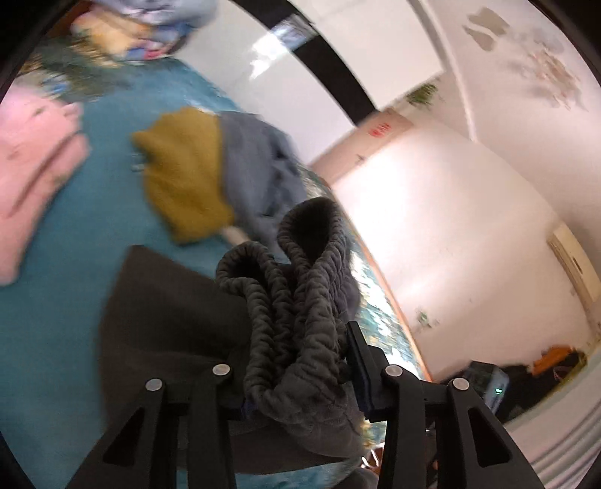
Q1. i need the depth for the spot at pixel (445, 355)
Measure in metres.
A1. approximately 1.841 metres

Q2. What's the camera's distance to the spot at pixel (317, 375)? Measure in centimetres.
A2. approximately 7.6 centimetres

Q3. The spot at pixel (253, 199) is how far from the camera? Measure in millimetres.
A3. approximately 395 millimetres

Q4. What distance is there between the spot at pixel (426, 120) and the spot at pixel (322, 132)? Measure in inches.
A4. approximately 80.8 inches

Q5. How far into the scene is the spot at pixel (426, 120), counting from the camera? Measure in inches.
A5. approximately 100.5 inches

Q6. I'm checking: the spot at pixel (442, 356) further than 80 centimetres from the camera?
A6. yes

